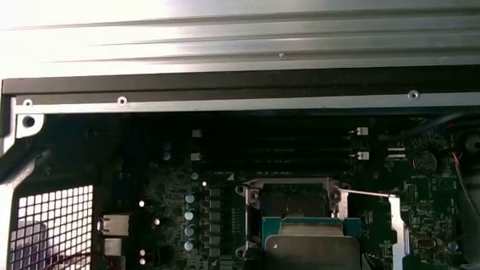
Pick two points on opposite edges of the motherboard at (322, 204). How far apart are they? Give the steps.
Real size ≈ 30.2 cm
Opposite edges: (114, 193), (458, 212)
Size in the image = sqrt((458 - 114)^2 + (212 - 193)^2) = 345 px
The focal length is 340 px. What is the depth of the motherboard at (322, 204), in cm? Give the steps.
Distance from the camera = focal length * real size / size in the image = 340 * 30.2 / 345 = 29.8 cm
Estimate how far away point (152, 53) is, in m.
0.342
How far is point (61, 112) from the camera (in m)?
0.165
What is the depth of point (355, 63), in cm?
32.5
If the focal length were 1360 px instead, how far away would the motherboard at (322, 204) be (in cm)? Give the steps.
Distance from the camera = focal length * real size / size in the image = 1360 * 30.2 / 345 = 119.0 cm
